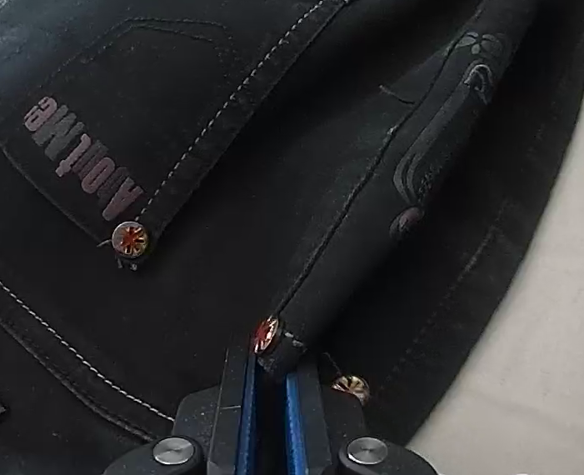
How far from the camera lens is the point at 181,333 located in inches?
6.51

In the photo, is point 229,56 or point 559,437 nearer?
point 559,437

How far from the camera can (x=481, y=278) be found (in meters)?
0.17

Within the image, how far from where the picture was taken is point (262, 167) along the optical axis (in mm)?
187

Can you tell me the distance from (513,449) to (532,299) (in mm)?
53

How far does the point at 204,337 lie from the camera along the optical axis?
0.541 feet

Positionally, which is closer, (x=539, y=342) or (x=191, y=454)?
(x=191, y=454)

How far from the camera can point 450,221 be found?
18.2cm

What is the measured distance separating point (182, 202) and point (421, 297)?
8.9cm

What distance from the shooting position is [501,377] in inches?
6.31

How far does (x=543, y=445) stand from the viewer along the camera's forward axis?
0.488ft

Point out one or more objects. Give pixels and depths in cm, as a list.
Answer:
- white bed (574, 265): 17.2 cm

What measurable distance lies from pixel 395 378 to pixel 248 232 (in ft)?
0.23

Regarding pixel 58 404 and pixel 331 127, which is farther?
pixel 331 127

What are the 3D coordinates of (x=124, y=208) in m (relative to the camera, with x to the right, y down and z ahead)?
(-0.057, -0.010, 0.172)

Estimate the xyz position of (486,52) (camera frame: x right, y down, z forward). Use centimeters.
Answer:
(7.1, -6.6, 17.1)

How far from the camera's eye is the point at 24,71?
17.1 centimetres

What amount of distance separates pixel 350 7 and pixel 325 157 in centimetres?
7.0
